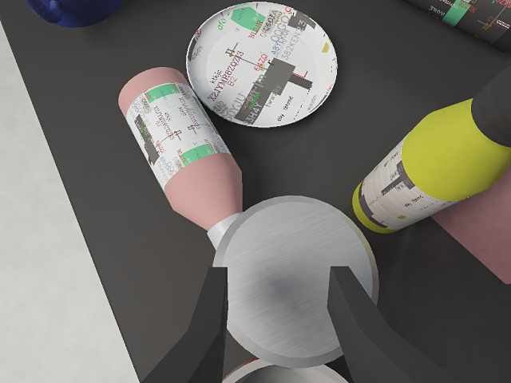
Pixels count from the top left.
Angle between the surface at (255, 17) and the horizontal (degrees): 22 degrees
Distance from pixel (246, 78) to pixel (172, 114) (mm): 99mm
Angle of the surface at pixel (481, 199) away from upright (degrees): 0 degrees
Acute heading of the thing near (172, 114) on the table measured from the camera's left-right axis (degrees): 60 degrees
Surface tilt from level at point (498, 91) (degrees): 0 degrees
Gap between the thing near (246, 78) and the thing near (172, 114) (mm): 7mm
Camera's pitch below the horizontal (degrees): 72 degrees
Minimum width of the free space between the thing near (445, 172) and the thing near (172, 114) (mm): 82mm
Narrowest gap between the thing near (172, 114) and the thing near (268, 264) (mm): 6mm
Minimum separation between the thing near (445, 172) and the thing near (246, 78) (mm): 68mm
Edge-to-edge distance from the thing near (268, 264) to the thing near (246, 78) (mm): 91mm
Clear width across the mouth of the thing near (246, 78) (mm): 128mm
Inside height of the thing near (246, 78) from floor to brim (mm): 10mm
